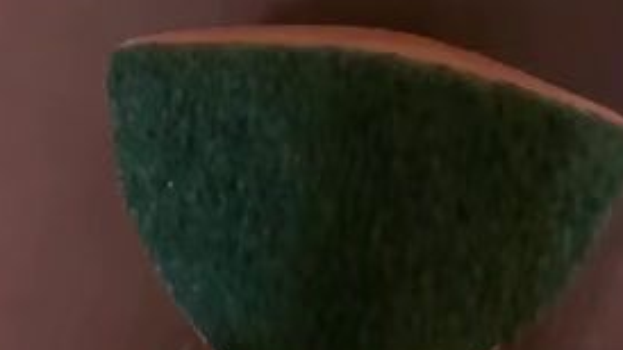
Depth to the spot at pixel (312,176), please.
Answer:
77 millimeters
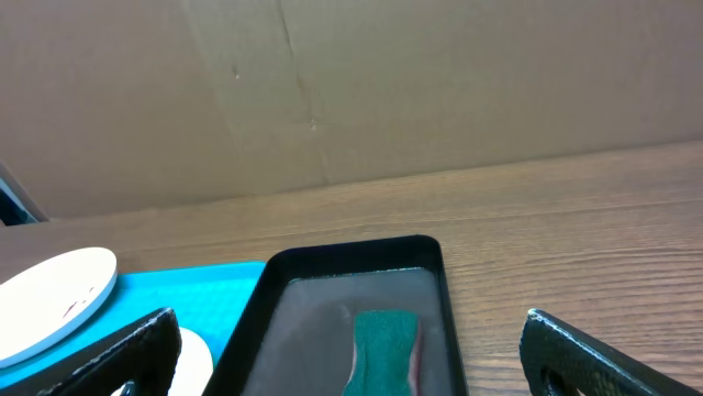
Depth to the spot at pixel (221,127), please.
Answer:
632 millimeters
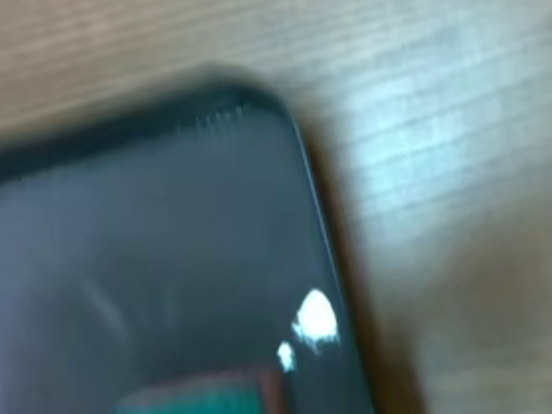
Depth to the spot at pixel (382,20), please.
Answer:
232 millimeters
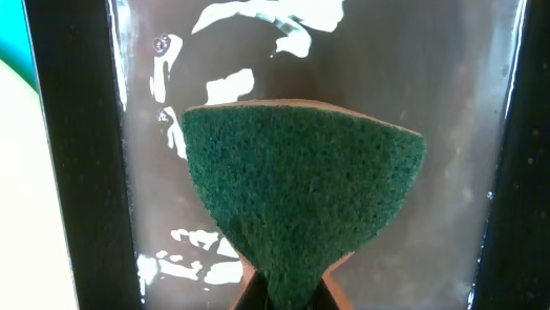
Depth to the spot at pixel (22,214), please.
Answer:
168 millimeters
